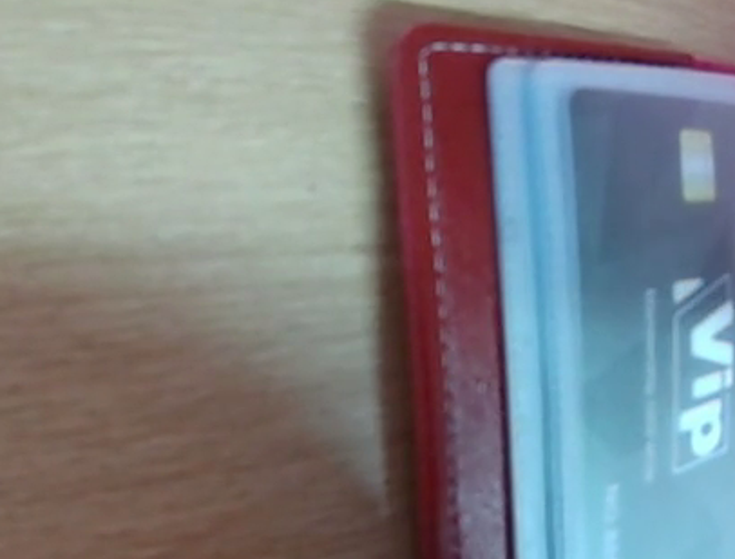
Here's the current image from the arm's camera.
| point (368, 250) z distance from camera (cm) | 9 |
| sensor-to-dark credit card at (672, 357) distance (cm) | 11 |
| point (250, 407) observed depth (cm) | 9 |
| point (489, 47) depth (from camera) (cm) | 9 |
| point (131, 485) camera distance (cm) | 8 |
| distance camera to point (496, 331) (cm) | 9 |
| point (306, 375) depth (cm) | 9 |
